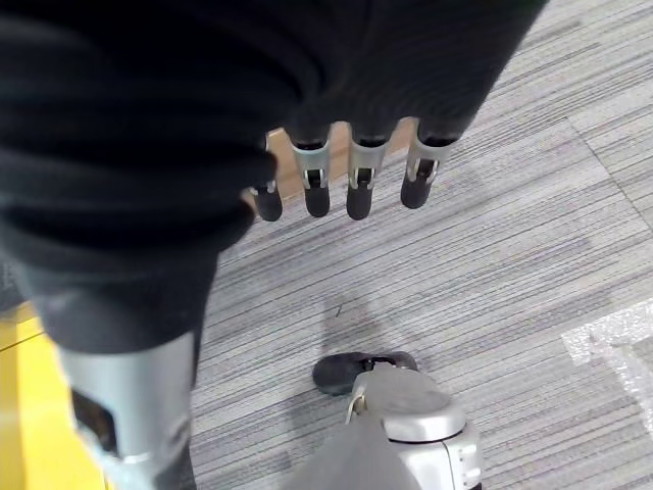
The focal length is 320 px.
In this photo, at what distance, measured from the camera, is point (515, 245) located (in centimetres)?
60.7

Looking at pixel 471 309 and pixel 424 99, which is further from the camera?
pixel 471 309

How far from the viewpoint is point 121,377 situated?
0.06m

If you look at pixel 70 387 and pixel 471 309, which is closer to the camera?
pixel 70 387

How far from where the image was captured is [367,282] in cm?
61.4

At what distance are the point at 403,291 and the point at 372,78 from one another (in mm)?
568

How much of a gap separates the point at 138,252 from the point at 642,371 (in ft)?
2.58

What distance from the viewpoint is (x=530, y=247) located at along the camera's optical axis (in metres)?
0.60

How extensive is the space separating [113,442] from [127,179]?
86 millimetres

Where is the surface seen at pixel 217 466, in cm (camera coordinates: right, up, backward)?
(-16.8, -37.2, -58.5)

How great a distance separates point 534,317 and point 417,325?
0.20m

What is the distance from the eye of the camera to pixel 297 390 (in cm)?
58.6

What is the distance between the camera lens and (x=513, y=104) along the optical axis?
26.26 inches

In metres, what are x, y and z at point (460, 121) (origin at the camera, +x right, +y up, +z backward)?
(0.051, 0.047, -0.110)

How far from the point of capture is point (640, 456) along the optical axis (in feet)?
1.67

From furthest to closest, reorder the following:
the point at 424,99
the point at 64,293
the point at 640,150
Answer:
the point at 640,150 > the point at 424,99 > the point at 64,293

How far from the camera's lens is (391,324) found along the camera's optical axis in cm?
59.9

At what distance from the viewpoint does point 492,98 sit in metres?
0.68

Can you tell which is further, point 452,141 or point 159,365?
point 452,141

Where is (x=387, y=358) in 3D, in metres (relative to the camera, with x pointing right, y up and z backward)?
(0.132, -0.170, -0.555)

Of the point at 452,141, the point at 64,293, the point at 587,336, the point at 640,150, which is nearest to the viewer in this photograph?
the point at 64,293

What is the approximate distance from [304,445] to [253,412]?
107 millimetres

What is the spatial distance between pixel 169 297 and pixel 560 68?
0.92 meters
